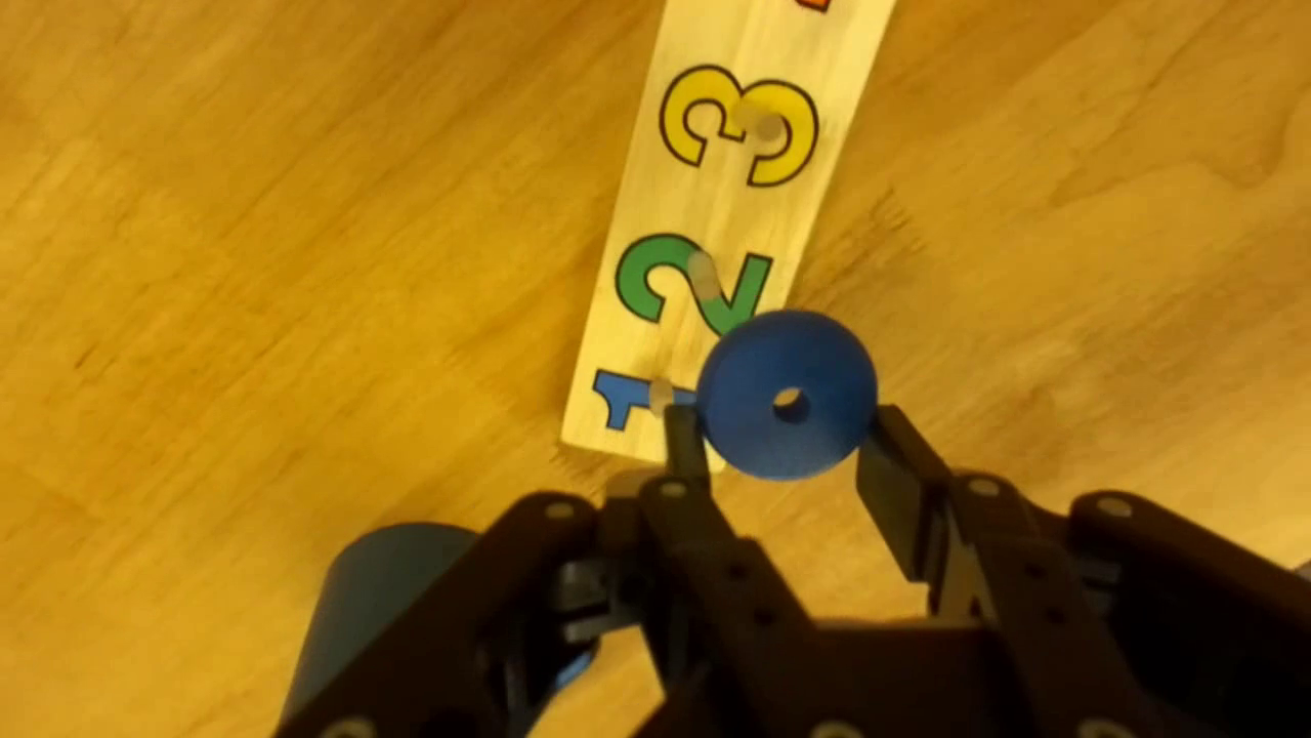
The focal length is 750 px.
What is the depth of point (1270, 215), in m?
0.22
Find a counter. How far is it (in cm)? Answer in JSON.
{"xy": [306, 257], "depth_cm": 21.6}
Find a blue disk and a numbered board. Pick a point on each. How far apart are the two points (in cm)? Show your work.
Blue disk: at (753, 398), depth ≈ 16.4 cm
Numbered board: at (732, 210), depth ≈ 21.4 cm
Offset in the image plane ≈ 5.2 cm
Depth offset = 21.4 - 16.4 = 5.0 cm
Total distance = √(offset in the image plane² + depth offset²) = √(5.2² + 5.0²) = 7.2 cm
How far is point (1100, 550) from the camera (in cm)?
11.6
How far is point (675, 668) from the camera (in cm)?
10.7
